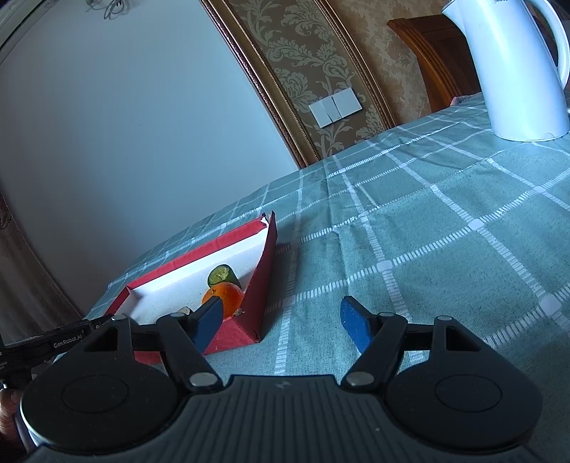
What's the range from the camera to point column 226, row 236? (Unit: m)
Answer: 0.379
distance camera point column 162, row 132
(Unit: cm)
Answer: 83.3
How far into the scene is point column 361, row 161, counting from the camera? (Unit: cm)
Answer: 47.3
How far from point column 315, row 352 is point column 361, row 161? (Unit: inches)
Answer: 15.7
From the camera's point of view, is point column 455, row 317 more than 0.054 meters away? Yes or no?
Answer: yes
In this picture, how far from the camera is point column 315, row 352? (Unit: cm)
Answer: 16.7
